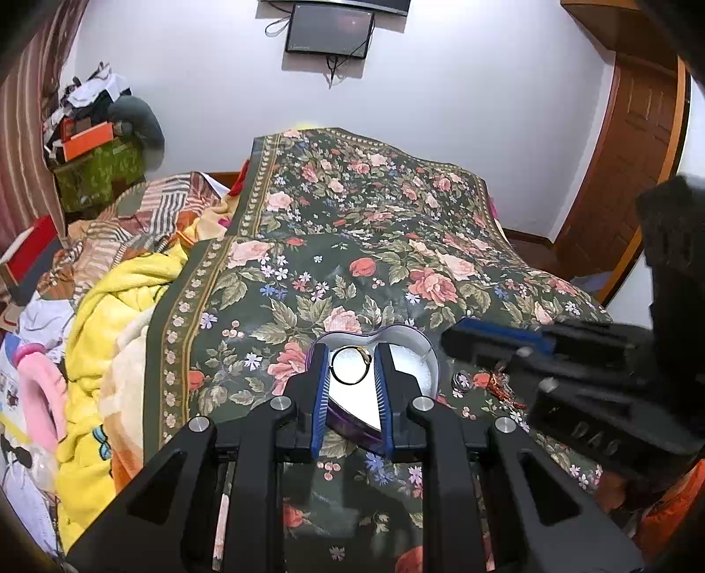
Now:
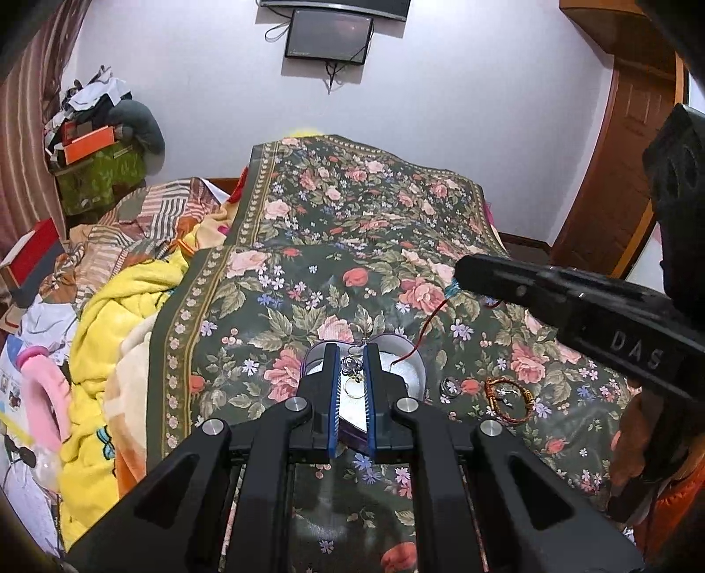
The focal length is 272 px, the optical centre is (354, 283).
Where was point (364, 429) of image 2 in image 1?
[377, 427]
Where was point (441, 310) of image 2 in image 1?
[452, 301]
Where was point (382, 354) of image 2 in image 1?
[393, 348]
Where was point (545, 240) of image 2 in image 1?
[546, 236]
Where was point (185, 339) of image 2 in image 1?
[184, 332]
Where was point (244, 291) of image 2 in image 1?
[246, 281]
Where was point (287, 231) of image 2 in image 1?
[290, 222]
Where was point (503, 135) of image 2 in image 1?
[505, 131]
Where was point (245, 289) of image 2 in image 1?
[247, 279]
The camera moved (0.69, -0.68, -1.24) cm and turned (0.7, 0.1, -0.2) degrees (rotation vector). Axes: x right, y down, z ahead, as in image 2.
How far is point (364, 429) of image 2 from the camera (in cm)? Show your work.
In image 1: (377, 427)
Lens distortion: too large to triangulate
Depth by eye ≈ 16.5 cm
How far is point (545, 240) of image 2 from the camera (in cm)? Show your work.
In image 1: (546, 236)
Lens distortion: too large to triangulate
Depth by eye ≈ 194.8 cm
